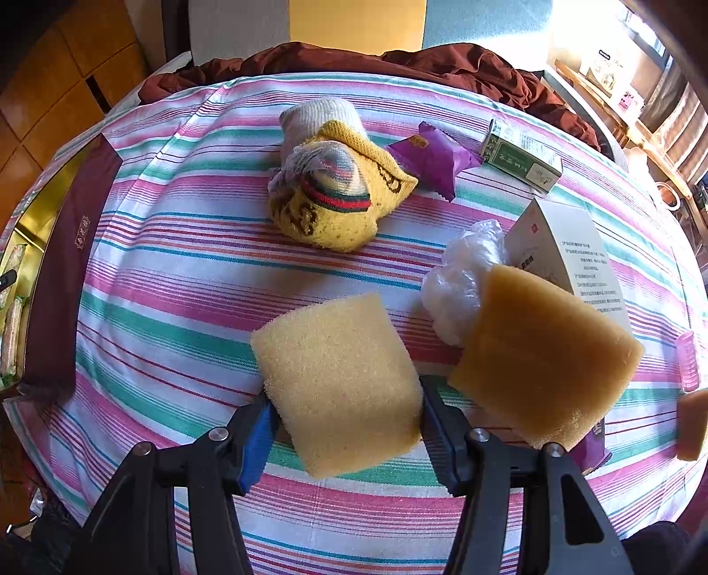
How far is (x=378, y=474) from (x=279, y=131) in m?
0.261

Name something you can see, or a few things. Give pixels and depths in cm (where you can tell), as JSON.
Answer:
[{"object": "crumpled clear plastic bag", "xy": [465, 279]}, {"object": "white carton", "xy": [571, 261], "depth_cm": 9.7}, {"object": "darker tan sponge", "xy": [544, 354], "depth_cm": 7.7}, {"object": "pale yellow sponge", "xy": [341, 381], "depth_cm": 10.2}, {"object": "purple wrapper", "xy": [434, 155], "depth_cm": 15.1}]

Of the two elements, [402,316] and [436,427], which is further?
[402,316]

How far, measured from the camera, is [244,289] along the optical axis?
0.146 meters

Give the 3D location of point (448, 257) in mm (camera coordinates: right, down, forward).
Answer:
(49, -25, 125)

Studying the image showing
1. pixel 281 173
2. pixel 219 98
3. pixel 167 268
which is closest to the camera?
pixel 281 173

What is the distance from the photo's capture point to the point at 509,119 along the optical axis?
0.217m

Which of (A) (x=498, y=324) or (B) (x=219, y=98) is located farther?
(B) (x=219, y=98)

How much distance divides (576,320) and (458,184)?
146 mm

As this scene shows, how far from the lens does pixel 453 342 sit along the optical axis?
120 mm

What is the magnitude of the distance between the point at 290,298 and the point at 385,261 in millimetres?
57

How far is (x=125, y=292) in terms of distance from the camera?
0.478 ft

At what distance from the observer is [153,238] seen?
0.160 metres

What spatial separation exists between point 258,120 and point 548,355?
0.283 m

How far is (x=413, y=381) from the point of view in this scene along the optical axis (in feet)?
0.346

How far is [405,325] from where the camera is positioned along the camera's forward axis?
0.140 m

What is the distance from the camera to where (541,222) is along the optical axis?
0.109 meters

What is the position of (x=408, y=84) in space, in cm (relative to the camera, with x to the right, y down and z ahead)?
(7.1, -26.2, 23.1)
